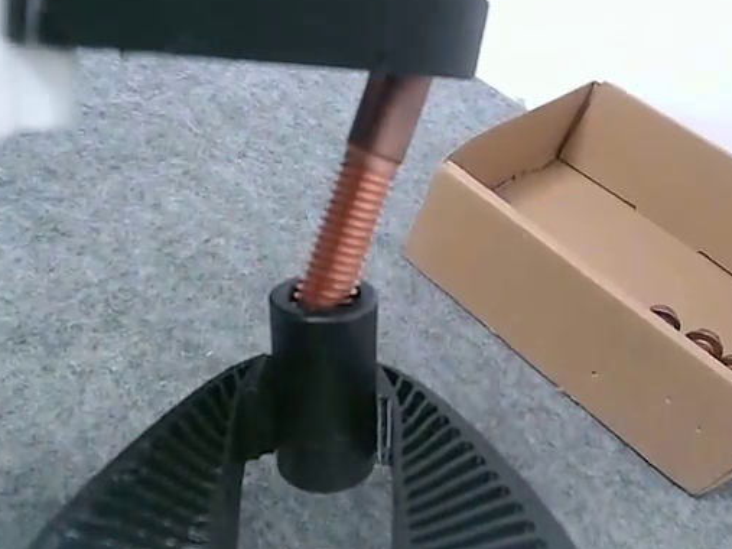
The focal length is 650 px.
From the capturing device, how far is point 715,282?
42.2 centimetres

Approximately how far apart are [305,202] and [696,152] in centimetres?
24.9

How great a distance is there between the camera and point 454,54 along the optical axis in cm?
9.1

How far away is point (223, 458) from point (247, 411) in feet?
0.052

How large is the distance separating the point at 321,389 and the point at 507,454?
20.2cm

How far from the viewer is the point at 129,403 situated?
0.266 metres

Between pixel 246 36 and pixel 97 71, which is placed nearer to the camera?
pixel 246 36

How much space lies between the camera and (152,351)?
285mm

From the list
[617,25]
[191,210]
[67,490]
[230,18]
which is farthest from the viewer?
[617,25]

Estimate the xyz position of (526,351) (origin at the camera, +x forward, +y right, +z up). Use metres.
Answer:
(0.334, 0.082, -0.039)

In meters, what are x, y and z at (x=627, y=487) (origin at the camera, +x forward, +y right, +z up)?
(0.301, 0.119, -0.097)

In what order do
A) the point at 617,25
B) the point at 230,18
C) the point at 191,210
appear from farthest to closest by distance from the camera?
the point at 617,25
the point at 191,210
the point at 230,18

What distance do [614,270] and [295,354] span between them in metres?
0.333

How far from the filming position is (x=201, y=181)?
1.194 ft

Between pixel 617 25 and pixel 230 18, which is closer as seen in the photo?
pixel 230 18

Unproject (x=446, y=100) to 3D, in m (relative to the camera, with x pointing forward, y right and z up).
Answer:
(0.495, 0.062, 0.133)

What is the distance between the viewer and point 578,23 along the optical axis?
467 millimetres

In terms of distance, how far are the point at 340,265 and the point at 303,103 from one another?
346 millimetres

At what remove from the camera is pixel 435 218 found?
336 mm

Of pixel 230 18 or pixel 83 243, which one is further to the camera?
pixel 83 243

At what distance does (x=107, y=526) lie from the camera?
0.083 m

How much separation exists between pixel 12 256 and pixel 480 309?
22.8cm

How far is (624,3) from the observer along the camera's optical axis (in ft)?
1.452
